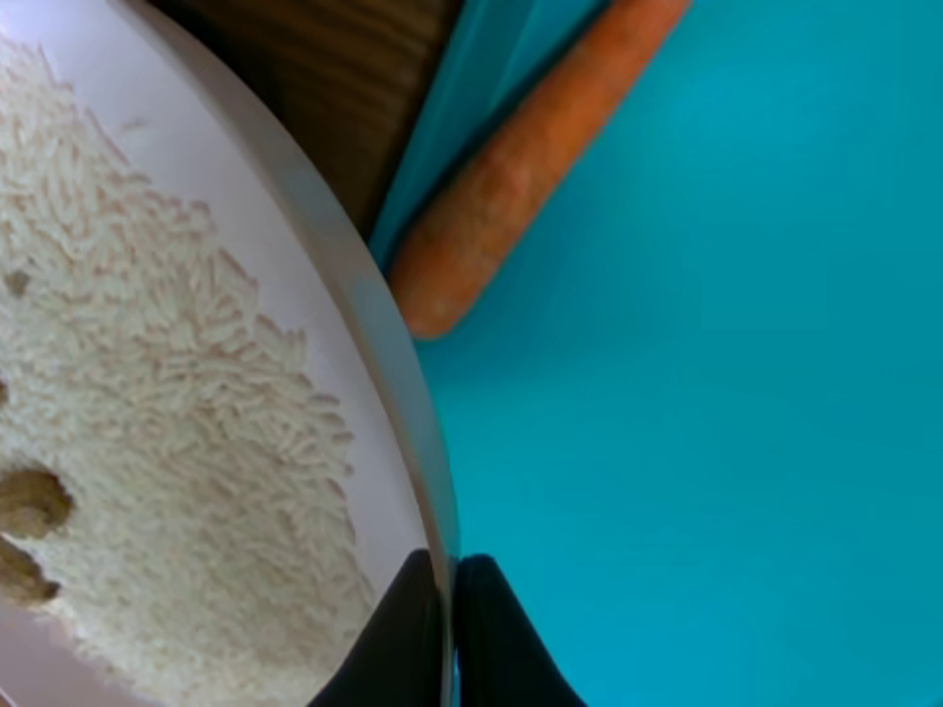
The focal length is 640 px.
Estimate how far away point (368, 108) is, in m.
0.185
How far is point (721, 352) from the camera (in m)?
0.207
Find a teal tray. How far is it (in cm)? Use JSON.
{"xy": [753, 374], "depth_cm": 21.0}
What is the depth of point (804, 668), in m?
0.266
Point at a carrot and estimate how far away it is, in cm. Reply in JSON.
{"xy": [464, 234], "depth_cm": 17.3}
